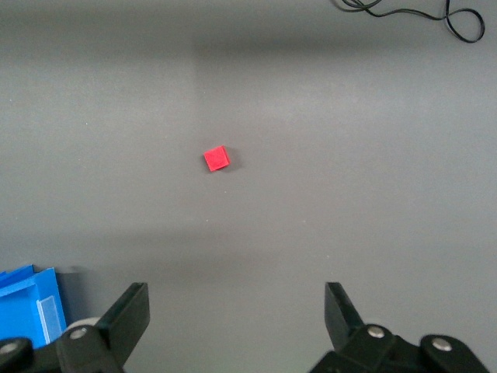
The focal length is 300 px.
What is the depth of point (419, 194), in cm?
58.1
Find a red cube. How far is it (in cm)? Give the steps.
Location: (216, 157)
Edges: (206, 162), (227, 154)
Size in the image = √((227 − 206)² + (162 − 154)²) = 22 px
True size ≈ 4.1 cm
Depth = focal length × true size / size in the image = 300 × 4.1 / 22 = 55.9 cm
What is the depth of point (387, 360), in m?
0.092
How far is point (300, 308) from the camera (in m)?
0.621
